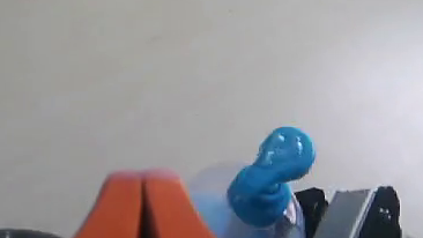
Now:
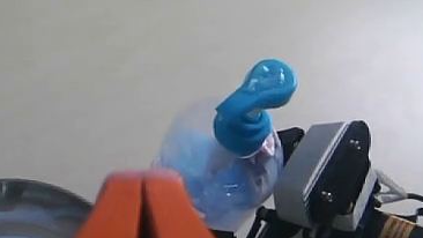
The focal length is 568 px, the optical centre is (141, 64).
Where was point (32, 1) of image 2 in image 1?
[37, 41]
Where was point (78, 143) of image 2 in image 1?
[82, 190]
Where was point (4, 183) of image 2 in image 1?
[7, 233]
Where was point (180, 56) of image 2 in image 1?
[187, 97]
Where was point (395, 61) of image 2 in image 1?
[405, 104]
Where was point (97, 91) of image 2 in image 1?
[102, 135]
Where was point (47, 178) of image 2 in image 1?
[51, 227]
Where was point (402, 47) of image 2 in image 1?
[412, 90]
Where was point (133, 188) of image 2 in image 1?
on the gripper
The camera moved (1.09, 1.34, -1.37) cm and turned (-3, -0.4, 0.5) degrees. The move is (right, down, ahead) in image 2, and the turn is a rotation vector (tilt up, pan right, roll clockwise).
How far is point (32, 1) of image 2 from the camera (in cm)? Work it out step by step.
In image 1: (37, 41)
Lens distortion: small
Corrected for the turn = (37, 41) rotated by (3, 0.4, -0.5) degrees = (40, 12)
Parallax in y = 12 - 1 = 11 px
Pixels from centre = 12 - 64 = -52 px
Depth = (focal length * move down - pixels from centre * move ahead) / parallax = (568 * 1.34 - (-52) * (-1.37)) / 11 = (761.12 - 71.24) / 11 = 689.88 / 11 = 62.7 cm
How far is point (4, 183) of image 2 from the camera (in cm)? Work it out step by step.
In image 1: (7, 233)
Lens distortion: small
Corrected for the turn = (7, 233) rotated by (3, 0.4, -0.5) degrees = (14, 202)
Parallax in y = 202 - 183 = 19 px
Pixels from centre = 202 - 64 = 138 px
Depth = (focal length * move down - pixels from centre * move ahead) / parallax = (568 * 1.34 - 138 * (-1.37)) / 19 = (761.12 - (-189.06)) / 19 = 950.18 / 19 = 50.0 cm
